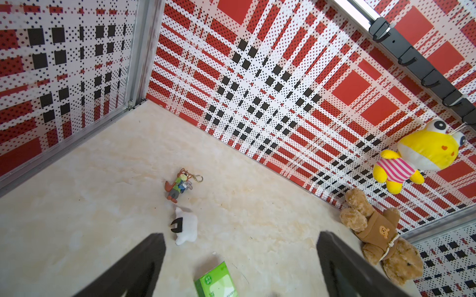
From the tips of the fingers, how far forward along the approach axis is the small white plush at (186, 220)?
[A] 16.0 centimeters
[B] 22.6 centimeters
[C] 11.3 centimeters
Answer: A
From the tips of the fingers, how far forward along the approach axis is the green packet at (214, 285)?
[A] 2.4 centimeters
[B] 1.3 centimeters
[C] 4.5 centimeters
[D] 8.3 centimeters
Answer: D
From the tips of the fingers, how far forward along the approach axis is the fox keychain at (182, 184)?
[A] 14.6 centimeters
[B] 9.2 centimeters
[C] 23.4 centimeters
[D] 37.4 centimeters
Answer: C
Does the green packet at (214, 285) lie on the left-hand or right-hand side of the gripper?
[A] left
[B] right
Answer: A
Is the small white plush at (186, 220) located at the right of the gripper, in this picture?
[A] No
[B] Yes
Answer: A
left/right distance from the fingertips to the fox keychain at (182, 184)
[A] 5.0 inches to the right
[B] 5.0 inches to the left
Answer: B
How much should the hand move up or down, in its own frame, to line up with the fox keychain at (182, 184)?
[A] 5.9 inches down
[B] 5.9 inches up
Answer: A
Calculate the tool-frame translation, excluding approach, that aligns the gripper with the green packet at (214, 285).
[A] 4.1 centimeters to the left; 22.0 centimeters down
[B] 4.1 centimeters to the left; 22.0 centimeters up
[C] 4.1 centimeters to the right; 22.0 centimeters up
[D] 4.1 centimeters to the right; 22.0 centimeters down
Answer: A
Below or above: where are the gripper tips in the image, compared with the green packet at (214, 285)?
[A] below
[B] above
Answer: B
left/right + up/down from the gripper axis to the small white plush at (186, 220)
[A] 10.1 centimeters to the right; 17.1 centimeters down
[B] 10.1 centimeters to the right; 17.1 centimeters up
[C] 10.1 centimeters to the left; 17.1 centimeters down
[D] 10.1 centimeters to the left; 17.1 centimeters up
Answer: C
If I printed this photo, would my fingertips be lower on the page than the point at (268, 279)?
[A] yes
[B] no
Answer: B
